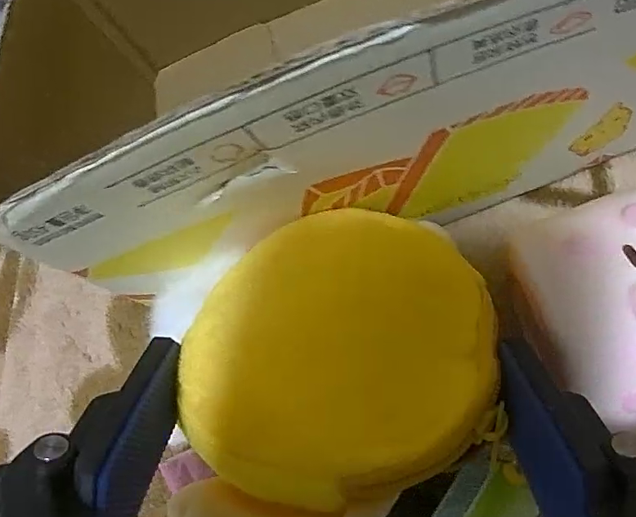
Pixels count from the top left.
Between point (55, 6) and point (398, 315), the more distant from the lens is point (55, 6).
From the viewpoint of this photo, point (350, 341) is 10.7 cm away.
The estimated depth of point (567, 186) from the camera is 17.3 cm.
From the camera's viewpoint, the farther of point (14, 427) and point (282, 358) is point (14, 427).
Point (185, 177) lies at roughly 11.0 cm from the camera.
